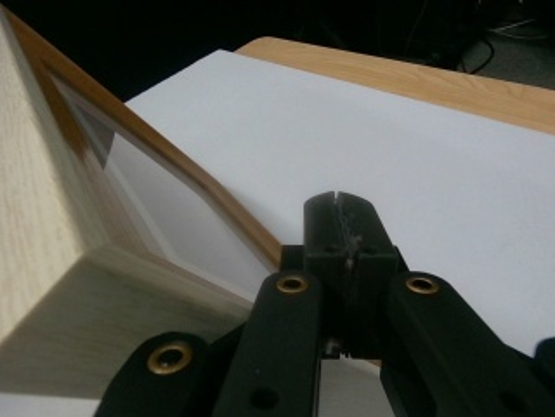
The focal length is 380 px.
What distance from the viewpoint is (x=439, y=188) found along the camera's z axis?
0.290 meters

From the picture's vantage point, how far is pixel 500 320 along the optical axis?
20.9 centimetres

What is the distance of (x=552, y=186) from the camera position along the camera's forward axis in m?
0.263

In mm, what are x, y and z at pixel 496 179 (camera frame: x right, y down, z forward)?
(169, -22, 281)

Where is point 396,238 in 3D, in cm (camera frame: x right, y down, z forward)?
(8.6, 2.2, 26.7)

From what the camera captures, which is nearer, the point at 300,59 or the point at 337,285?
the point at 337,285

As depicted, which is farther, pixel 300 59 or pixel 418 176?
pixel 300 59

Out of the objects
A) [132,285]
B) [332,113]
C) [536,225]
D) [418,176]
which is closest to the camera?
[132,285]

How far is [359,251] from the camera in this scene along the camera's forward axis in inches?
3.20

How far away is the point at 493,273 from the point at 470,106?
219mm

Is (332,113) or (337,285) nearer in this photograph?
(337,285)

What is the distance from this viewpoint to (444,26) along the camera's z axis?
4.492 feet

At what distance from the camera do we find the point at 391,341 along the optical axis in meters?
0.073

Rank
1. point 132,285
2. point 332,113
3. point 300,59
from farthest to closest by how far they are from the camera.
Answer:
point 300,59, point 332,113, point 132,285

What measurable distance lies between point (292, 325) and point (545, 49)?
72.89 inches

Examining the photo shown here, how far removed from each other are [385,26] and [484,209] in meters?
1.332

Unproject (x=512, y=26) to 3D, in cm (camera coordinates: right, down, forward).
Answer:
(101.1, -78.1, 155.6)

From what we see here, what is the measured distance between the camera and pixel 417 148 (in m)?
0.329

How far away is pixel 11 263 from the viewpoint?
0.065 meters

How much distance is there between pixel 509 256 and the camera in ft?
0.771

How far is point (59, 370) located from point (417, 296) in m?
0.063

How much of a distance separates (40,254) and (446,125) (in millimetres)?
350

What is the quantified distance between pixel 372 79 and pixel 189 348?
0.464 metres
